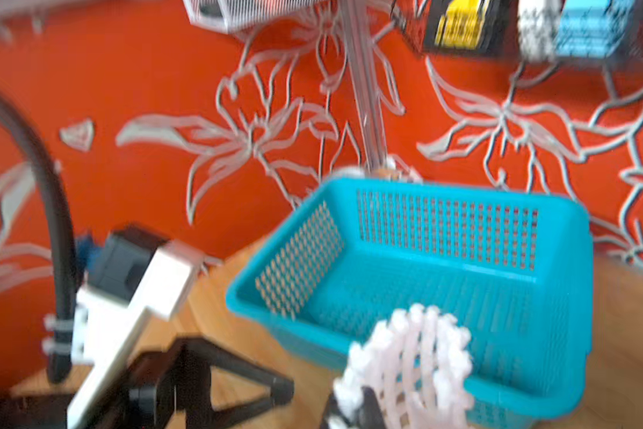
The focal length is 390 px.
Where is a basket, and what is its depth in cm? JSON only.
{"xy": [378, 246], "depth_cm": 61.1}
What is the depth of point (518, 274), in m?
0.513
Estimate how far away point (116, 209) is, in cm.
59.1
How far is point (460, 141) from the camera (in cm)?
67.7
